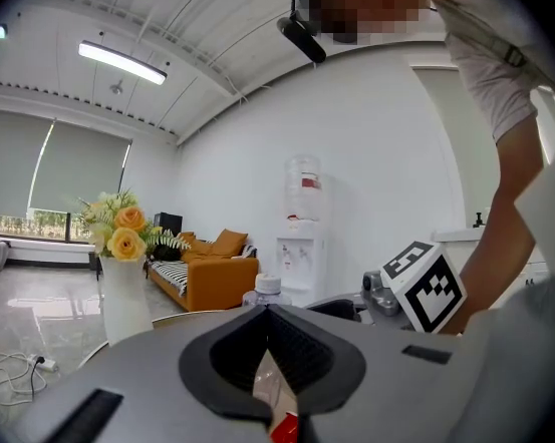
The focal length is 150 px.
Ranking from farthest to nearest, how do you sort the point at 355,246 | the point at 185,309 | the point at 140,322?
1. the point at 185,309
2. the point at 355,246
3. the point at 140,322

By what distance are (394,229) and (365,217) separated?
0.706 feet

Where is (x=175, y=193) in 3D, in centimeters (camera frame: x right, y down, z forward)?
(-218.7, -61.5, 282.5)

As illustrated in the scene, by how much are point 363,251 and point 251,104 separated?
2305 mm

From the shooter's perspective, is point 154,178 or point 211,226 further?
point 154,178

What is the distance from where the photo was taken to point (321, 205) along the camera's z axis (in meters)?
1.071

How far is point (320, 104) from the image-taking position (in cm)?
130.3

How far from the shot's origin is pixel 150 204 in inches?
100.14

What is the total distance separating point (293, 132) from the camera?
1.428 metres

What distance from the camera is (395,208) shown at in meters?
0.913

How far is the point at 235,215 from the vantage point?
1701 millimetres

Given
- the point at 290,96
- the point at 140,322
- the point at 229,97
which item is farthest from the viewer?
the point at 229,97

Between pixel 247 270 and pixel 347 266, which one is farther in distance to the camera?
pixel 247 270

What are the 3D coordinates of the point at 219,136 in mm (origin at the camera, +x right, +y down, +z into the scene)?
(-917, -1382, 2165)

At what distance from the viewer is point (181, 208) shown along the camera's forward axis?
8.314 feet

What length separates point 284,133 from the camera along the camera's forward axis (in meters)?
1.487

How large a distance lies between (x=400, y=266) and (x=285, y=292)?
87.9 cm

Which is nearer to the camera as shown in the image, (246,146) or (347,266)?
(347,266)

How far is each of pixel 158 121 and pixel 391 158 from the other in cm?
391.2

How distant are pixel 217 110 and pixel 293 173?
7.058ft

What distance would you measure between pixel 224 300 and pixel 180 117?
3.337 meters

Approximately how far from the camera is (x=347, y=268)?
103.2 cm

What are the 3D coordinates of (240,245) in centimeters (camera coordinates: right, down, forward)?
(-36.7, 23.4, 145.6)
